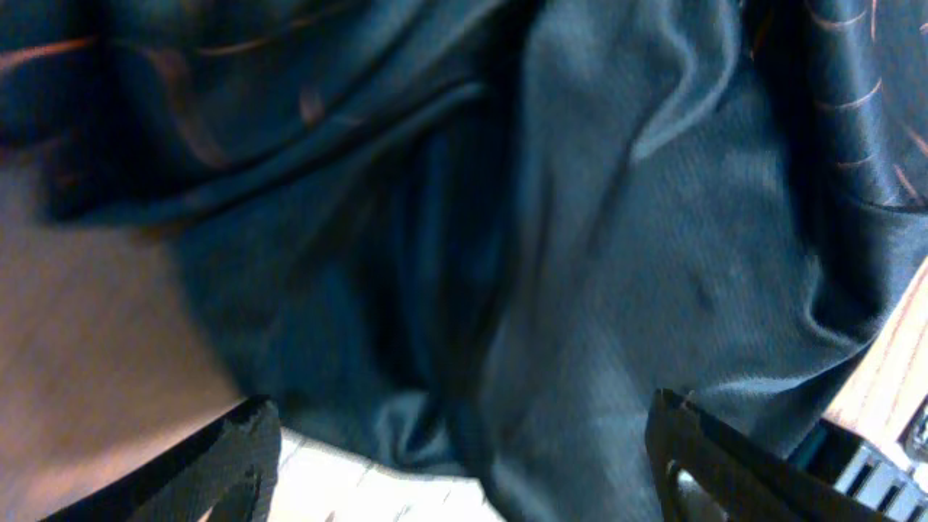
### quick check: the black garment at (543, 209) left or right of the tool tip
Should be right.

### If I want the jaws centered on the black garment at (543, 209) vertically in the wrist view, how far up or down do I go? Give it in cm.
The black garment at (543, 209) is 3.4 centimetres up.

### If the hand keeps moving straight where it points, how far until the fingertips are level with the black garment at (543, 209)? Give it in cm.
About 3.9 centimetres, forward only.

